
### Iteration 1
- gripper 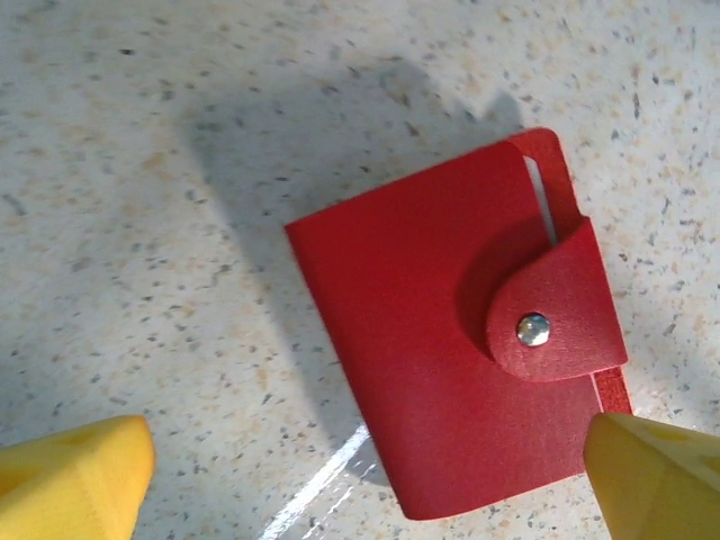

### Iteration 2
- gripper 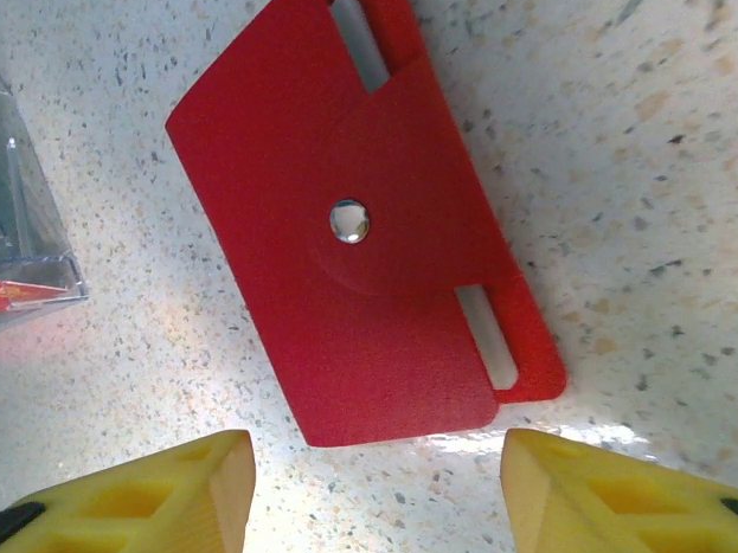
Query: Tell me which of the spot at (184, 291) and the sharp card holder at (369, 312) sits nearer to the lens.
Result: the sharp card holder at (369, 312)
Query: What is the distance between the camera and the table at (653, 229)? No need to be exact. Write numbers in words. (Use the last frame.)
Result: nine centimetres
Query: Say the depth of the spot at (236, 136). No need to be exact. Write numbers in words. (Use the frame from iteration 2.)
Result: twelve centimetres
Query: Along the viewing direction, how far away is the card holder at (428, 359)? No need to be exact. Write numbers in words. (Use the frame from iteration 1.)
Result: thirteen centimetres
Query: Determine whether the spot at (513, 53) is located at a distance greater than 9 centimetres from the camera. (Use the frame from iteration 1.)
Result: yes
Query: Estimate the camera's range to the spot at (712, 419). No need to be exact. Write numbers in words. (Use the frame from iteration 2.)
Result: nine centimetres
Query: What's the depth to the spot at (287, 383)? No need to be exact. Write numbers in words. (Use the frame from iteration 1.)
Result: fifteen centimetres
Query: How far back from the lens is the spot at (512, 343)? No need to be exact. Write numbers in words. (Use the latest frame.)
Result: ten centimetres
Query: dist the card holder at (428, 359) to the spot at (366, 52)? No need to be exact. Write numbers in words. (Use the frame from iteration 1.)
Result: nine centimetres
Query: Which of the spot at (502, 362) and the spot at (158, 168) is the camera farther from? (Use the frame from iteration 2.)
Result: the spot at (158, 168)
